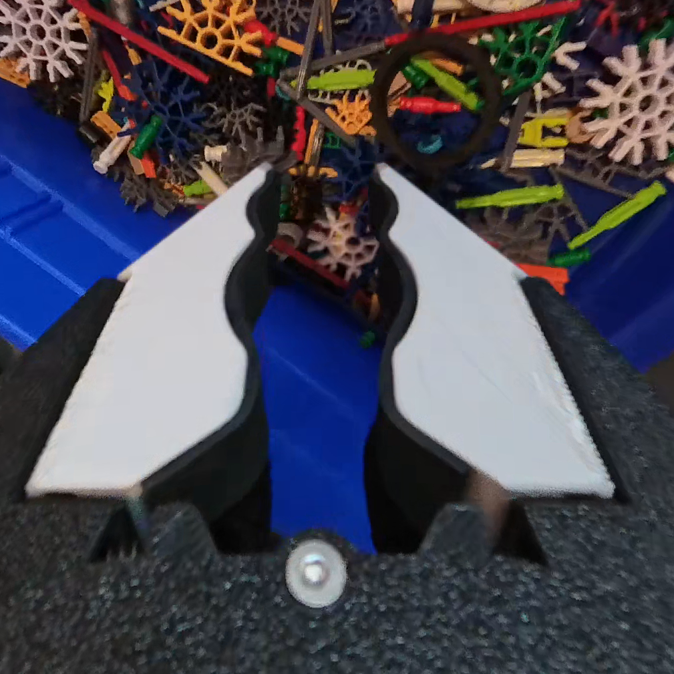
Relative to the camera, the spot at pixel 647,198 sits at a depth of eighteen centimetres.
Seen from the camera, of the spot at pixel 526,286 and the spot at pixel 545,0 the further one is the spot at pixel 545,0.
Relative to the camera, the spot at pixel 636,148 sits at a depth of sixteen centimetres.
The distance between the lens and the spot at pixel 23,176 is nineteen centimetres.
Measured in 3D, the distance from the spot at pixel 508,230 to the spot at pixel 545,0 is eight centimetres.
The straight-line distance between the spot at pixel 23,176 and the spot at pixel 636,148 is twenty-one centimetres.
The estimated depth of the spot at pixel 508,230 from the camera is twenty centimetres.
